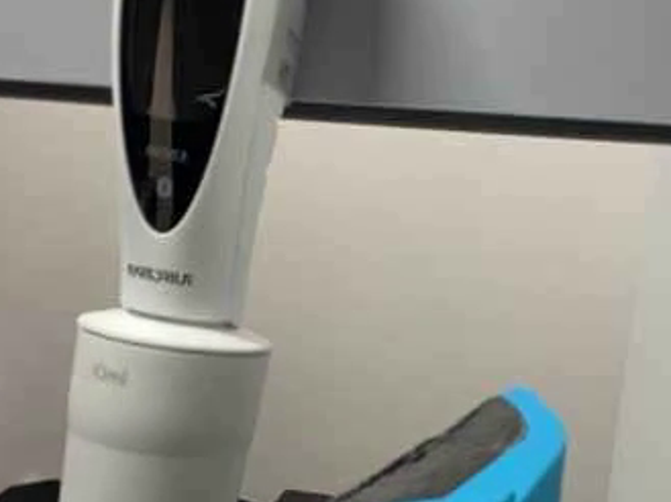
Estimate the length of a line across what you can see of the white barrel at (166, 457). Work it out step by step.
Actual size ≈ 3.4 cm
Edge pixels: (65, 446), (243, 467)
Size in the image = √((243 - 65)² + (467 - 446)²) = 179 px
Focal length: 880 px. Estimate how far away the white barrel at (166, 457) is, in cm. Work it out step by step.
Depth = focal length × actual size / size in the image = 880 × 3.4 / 179 = 16.7 cm
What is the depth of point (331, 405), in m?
1.008
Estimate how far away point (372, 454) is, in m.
1.005
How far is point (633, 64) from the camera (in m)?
0.177
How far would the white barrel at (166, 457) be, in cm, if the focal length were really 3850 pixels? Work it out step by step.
Depth = focal length × actual size / size in the image = 3850 × 3.4 / 179 = 73.1 cm
